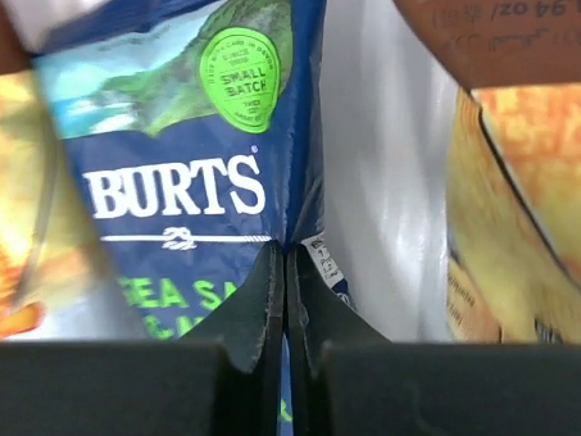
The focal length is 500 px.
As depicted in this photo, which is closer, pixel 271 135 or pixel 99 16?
pixel 271 135

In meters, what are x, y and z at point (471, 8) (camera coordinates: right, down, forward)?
(0.034, -0.039, 0.092)

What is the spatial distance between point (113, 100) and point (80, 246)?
70 mm

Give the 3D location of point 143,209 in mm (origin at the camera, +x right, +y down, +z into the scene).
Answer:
(-52, -3, 177)

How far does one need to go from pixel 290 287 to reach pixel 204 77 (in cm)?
7.2

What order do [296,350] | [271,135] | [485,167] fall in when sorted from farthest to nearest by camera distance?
[271,135] → [485,167] → [296,350]

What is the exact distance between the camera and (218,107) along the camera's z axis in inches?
5.79

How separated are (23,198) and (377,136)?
0.134 meters

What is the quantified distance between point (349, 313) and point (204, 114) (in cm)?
8.4

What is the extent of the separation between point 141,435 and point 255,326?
2.21 inches

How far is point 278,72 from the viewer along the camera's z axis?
0.441 feet

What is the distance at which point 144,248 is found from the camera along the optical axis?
0.182 meters

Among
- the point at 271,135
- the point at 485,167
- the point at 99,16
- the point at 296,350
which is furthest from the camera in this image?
the point at 99,16

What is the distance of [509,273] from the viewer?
0.114 m

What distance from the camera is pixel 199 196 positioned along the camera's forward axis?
163 millimetres

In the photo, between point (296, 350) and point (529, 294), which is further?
point (529, 294)

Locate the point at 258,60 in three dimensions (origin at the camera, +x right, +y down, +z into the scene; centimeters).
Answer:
(-0.9, -4.3, 13.5)

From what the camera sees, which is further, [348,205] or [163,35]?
[348,205]

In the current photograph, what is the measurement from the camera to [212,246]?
6.59 inches

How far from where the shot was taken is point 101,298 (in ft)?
0.706

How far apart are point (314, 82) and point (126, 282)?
0.110 metres

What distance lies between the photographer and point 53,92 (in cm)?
18.2

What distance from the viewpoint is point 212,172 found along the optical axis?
158 millimetres
